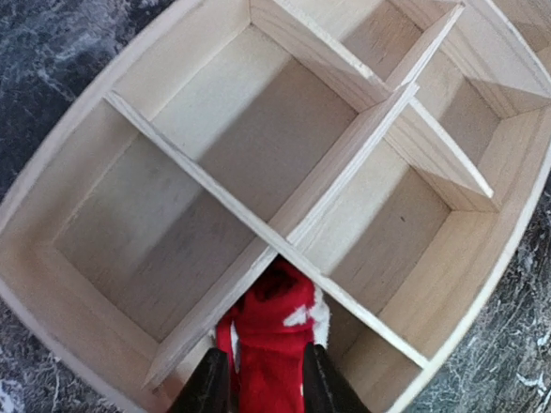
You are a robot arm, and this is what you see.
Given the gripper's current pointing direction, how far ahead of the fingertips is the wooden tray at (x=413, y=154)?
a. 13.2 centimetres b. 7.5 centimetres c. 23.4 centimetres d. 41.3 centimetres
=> b
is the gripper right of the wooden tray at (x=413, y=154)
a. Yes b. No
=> b
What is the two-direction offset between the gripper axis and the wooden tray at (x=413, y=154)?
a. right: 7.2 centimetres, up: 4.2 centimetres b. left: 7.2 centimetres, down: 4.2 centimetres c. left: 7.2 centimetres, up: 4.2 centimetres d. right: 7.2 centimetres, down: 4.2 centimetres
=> a
